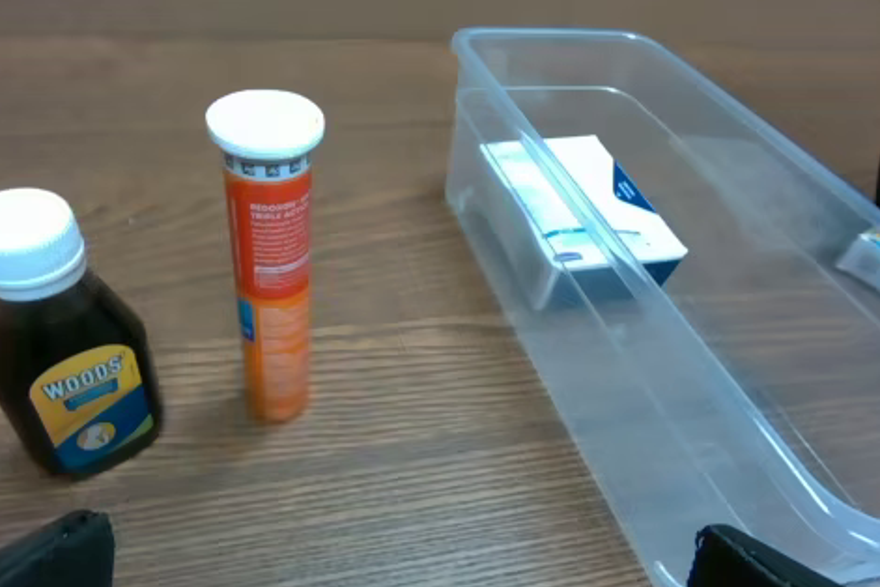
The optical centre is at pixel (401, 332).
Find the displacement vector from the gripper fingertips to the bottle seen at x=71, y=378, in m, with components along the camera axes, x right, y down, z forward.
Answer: (-0.107, -0.019, 0.103)
